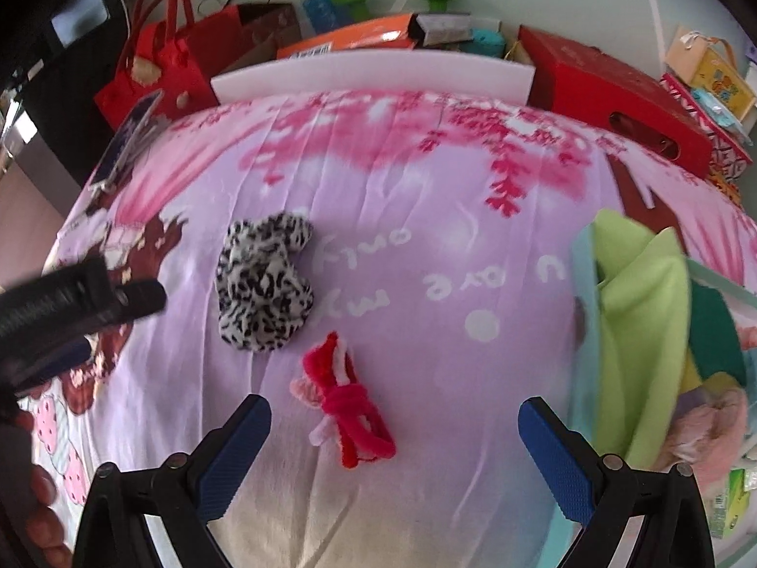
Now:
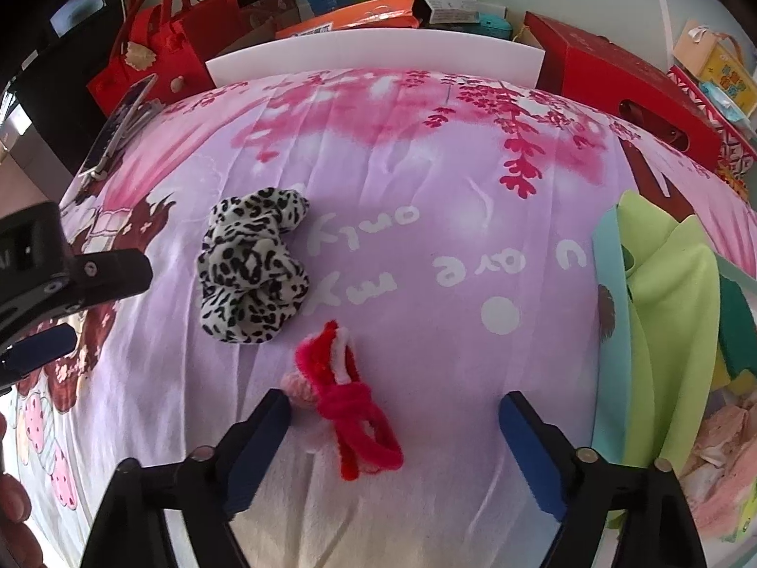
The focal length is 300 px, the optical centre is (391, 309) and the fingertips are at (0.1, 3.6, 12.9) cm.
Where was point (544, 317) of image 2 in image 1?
[522, 326]
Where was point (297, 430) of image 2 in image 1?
[304, 426]
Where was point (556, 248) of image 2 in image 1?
[537, 263]
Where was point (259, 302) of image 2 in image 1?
[271, 315]
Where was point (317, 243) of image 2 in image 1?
[321, 262]
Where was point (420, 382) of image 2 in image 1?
[411, 383]
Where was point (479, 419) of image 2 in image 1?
[463, 416]
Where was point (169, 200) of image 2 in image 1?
[181, 219]
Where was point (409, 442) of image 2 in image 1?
[401, 435]
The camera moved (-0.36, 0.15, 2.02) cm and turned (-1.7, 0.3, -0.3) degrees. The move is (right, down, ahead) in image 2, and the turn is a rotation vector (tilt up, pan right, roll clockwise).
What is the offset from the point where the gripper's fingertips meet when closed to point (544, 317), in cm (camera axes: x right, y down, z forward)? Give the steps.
Match in image 1: (522, 326)
Lens distortion: too large to triangulate
Depth by eye ~ 13.0 cm
Right of the camera ~ 7.3 cm
Down from the camera ~ 0.4 cm
From the fingertips = (right, down, depth) - fingertips = (7.3, 0.4, 13.0) - (0.1, 3.6, 12.9) = (7.2, -3.2, 0.1) cm
Between the fingers? no
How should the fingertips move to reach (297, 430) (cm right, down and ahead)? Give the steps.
Match in image 1: (304, 426)
Lens distortion: small
With the camera's turn undone = (304, 426) rotated by (1.7, -0.3, 0.3) degrees = (303, 416)
Disparity in y = 416 - 430 = -14 px
Pixels from centre = 416 - 309 = 107 px
Depth = (focal length * move down - pixels from centre * move ahead) / disparity = (300 * 0.15 - 107 * 2.02) / (-14) = (45 - 216.14) / (-14) = -171.14 / (-14) = 12.2 cm
Right of the camera ~ -4.2 cm
Down from the camera ~ 5.4 cm
From the fingertips = (right, down, depth) - fingertips = (-4.2, 5.4, 12.2) - (0.1, 3.6, 12.9) = (-4.3, 1.8, -0.7) cm
Between the fingers? maybe
